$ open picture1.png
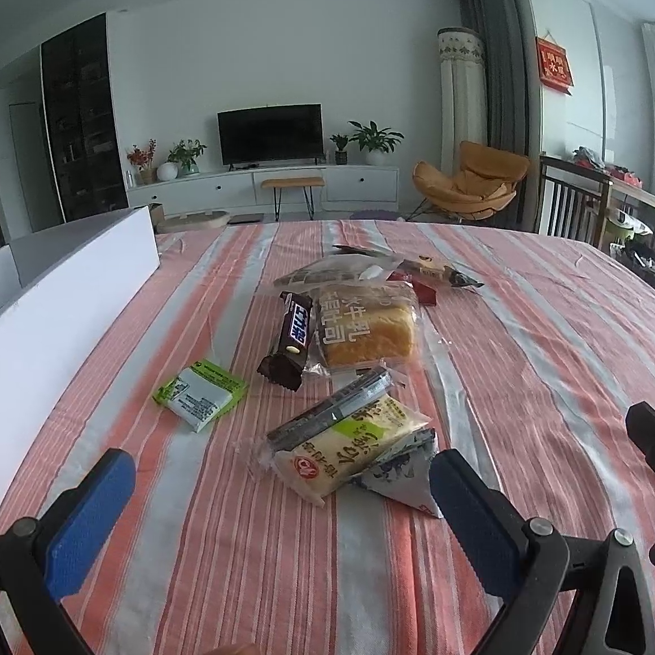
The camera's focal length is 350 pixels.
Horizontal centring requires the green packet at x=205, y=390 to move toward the right.
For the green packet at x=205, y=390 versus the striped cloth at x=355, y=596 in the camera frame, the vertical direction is up.
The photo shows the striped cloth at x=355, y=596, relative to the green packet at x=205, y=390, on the right.
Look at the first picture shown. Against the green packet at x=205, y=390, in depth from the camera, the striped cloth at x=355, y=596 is closer.
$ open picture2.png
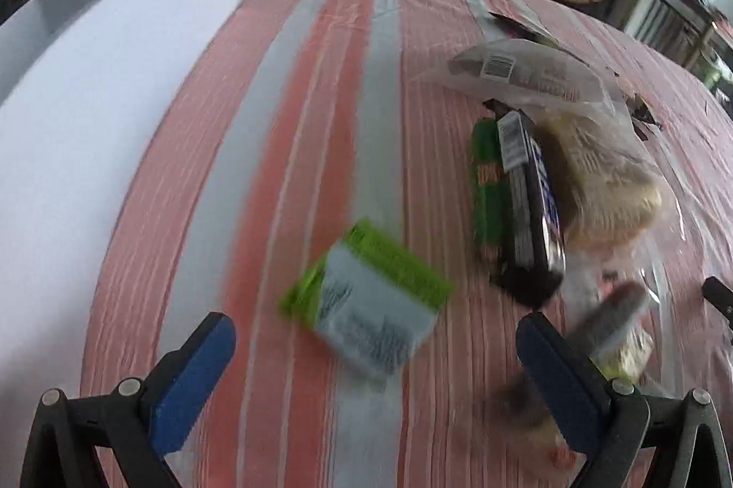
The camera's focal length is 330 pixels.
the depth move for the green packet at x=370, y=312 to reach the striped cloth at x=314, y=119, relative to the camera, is farther
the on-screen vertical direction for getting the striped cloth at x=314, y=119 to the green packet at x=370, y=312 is down
